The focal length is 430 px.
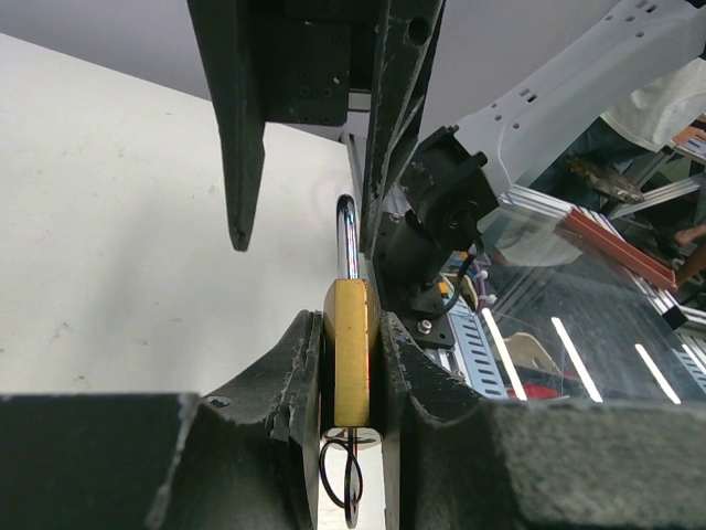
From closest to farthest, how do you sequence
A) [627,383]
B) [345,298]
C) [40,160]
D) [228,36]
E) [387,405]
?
[387,405], [345,298], [228,36], [40,160], [627,383]

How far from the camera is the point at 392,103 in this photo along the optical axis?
150 millimetres

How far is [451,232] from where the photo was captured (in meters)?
0.374

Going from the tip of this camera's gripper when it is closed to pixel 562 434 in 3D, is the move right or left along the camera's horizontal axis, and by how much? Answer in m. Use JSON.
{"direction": "right", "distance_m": 0.016}

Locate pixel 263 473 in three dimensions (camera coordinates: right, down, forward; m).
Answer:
(-0.012, 0.026, 0.056)

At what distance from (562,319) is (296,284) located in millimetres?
341

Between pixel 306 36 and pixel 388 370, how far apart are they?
0.468 ft

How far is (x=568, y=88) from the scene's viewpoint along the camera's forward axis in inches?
13.19

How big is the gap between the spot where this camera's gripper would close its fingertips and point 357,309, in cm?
3.3

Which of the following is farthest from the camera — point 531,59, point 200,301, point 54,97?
point 531,59

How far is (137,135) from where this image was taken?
0.462 m

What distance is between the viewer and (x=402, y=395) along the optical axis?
0.255 ft

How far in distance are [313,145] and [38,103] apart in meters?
0.313

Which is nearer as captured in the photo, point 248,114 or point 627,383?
point 248,114

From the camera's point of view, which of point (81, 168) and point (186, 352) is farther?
point (81, 168)

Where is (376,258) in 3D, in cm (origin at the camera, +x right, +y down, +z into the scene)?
(2.4, -1.1, 45.3)

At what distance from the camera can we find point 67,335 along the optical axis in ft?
0.915

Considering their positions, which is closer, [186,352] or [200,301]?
[186,352]

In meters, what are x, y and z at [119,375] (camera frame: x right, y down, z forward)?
(-0.149, 0.068, 0.273)

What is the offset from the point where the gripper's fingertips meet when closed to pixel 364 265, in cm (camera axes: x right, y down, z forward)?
(1.1, -2.2, 30.7)

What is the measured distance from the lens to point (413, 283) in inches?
17.26

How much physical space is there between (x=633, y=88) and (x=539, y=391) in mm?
276

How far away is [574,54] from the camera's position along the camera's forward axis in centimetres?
34.4

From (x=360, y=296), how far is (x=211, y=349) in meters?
0.226

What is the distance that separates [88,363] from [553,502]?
305 mm

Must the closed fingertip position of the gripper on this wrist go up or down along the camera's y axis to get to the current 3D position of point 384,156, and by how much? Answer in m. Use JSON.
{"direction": "up", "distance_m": 0.058}

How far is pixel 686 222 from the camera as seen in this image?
2718mm
